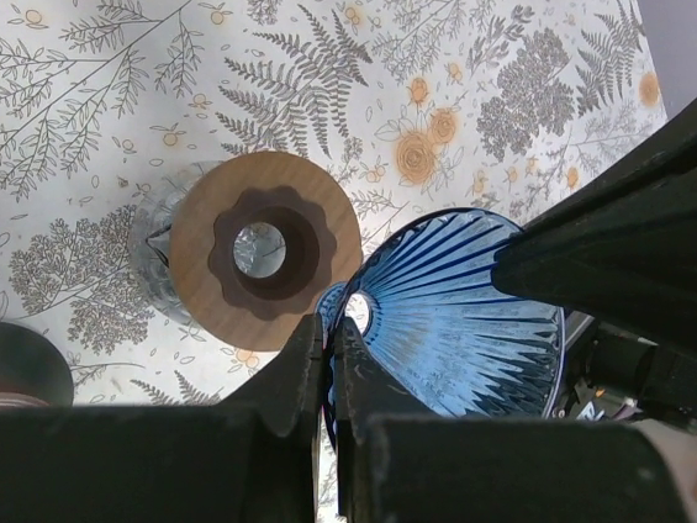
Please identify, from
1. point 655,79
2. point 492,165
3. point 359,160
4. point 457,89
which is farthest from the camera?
point 655,79

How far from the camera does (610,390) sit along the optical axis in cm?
53.2

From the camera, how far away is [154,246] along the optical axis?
0.738ft

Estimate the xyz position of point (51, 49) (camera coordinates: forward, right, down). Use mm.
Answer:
(270, -172, -123)

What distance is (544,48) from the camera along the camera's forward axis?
482 mm

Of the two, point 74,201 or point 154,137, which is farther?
point 154,137

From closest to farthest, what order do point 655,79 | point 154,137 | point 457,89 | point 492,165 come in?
point 154,137
point 457,89
point 492,165
point 655,79

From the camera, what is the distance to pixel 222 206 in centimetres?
22.3

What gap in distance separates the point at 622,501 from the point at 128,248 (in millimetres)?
315

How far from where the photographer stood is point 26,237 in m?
0.273

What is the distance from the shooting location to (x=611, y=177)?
0.456 ft

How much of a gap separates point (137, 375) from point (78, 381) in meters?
0.035

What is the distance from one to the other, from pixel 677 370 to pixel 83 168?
0.530 m

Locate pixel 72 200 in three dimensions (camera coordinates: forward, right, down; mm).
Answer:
(283, -167, -37)

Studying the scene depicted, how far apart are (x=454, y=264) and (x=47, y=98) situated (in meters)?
0.253

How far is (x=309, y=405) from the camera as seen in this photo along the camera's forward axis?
79 mm

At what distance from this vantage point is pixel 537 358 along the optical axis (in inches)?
6.91

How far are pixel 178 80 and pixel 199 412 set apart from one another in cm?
31.9

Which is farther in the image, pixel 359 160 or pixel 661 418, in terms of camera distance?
pixel 661 418

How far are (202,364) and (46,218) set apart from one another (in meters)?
0.136

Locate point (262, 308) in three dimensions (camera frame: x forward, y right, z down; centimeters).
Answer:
(23.7, -4.3, 2.4)

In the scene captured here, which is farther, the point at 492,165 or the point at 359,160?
the point at 492,165

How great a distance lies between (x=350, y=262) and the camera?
261 mm
